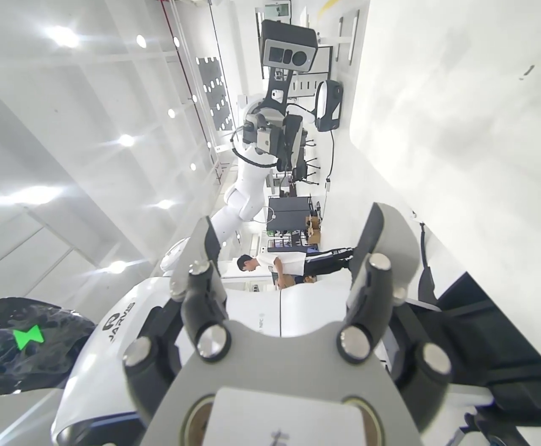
Q1. From the camera, how far is pixel column 223, row 36 in centimetres? Tell me briefly.
A1. It's about 531.9 cm away.

Q2. From the camera, how far is pixel column 146, row 97 in centimetres? Tell me briefly.
A2. It's about 494.1 cm away.

Q3. From the camera, how far is pixel column 284, row 205 in centimetres? Tell me briefly.
A3. It's about 503.8 cm away.

Q4. From the camera, how far is pixel column 493, row 347 in centimetres? Tell me briefly.
A4. It's about 47.3 cm away.

Q5. From the camera, how far is pixel column 506, row 324 in centimetres? Tell me briefly.
A5. It's about 47.2 cm away.

Q6. From the camera, how far is pixel column 379, row 307 in centimetres? Tell me briefly.
A6. It's about 6.7 cm away.

Q7. Report the depth value at pixel column 475, row 163. Use centimetres. Tell me briefly.
A7. It's roughly 23.0 cm from the lens.

